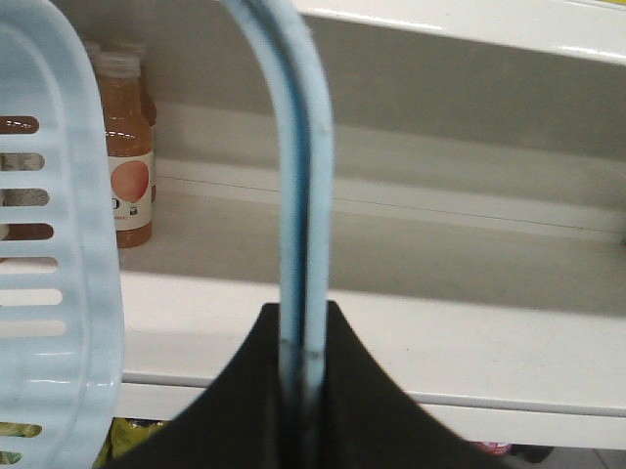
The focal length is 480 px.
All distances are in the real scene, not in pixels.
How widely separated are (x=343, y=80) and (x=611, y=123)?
36.9cm

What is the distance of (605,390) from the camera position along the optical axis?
0.433m

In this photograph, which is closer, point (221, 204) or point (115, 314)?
point (115, 314)

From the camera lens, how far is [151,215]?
1.793 ft

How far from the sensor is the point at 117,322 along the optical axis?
9.17 inches

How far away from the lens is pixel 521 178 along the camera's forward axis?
2.207ft

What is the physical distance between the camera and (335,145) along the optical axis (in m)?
0.612

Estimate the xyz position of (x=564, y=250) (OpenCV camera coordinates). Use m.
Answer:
(0.371, 0.052, 0.687)

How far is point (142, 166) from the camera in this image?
19.63 inches

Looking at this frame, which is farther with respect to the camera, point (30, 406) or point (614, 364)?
point (614, 364)

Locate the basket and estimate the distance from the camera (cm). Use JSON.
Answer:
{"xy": [60, 244], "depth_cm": 23.7}

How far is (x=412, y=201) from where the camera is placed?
67.8cm

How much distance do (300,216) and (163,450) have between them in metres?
0.046

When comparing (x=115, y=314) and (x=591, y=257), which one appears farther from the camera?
(x=591, y=257)

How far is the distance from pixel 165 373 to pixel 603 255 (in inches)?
24.83

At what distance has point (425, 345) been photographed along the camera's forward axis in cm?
44.5

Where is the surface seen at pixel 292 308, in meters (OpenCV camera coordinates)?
(-0.002, 0.018, 0.091)

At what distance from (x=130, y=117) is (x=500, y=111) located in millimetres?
457
